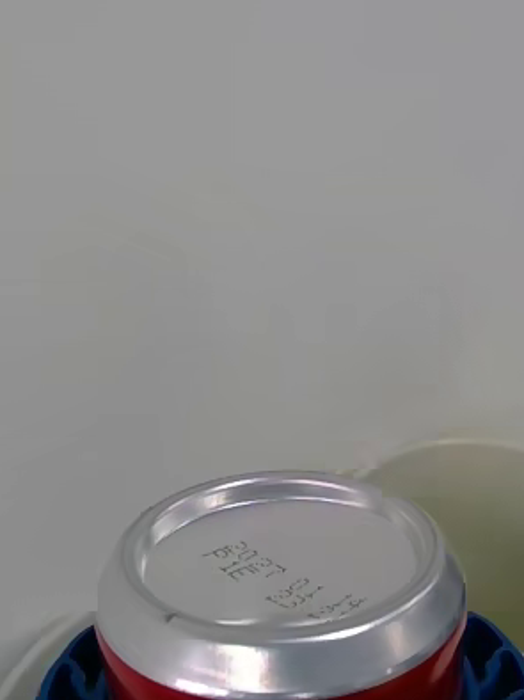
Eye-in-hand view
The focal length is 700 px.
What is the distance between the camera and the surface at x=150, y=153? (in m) 0.315 meters
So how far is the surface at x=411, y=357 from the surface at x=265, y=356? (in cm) 12.5 centimeters
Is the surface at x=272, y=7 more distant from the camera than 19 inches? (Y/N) N
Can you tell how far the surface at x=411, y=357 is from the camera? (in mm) 469 millimeters
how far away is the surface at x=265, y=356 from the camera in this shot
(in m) 0.392 meters
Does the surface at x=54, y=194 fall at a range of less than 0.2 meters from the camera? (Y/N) N
